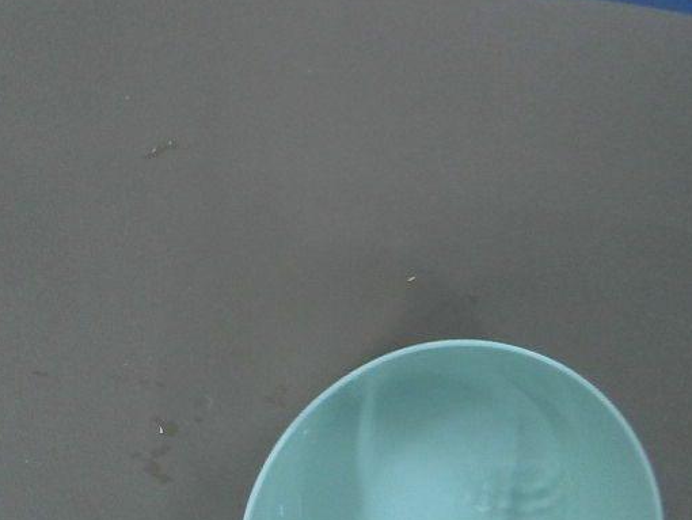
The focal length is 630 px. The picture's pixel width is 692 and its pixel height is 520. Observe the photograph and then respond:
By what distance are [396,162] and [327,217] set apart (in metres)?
0.03

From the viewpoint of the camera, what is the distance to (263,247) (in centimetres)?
21.2

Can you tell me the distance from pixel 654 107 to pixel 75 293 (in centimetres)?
21.2

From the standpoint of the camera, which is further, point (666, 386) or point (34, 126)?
point (666, 386)

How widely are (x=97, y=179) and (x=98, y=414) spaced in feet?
0.25

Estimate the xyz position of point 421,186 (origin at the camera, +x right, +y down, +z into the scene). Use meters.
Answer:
(0.026, -0.025, 0.218)

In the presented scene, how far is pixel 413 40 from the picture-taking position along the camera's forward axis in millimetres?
216

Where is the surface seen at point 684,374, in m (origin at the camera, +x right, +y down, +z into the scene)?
(0.123, 0.042, 0.231)

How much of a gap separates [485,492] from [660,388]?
76 mm

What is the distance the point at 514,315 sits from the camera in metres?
0.22

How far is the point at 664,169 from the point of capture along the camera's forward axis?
22.8cm

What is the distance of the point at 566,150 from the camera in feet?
0.73

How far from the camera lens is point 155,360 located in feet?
0.69

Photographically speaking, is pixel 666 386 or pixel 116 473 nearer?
pixel 116 473

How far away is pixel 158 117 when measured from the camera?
8.17 inches

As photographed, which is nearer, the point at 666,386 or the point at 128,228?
the point at 128,228

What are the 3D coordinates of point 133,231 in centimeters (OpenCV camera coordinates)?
(-7.0, -0.9, 20.7)

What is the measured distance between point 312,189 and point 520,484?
0.398ft

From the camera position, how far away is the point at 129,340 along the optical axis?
0.21m

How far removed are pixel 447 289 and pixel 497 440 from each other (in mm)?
53

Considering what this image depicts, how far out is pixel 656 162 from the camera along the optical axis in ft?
0.75
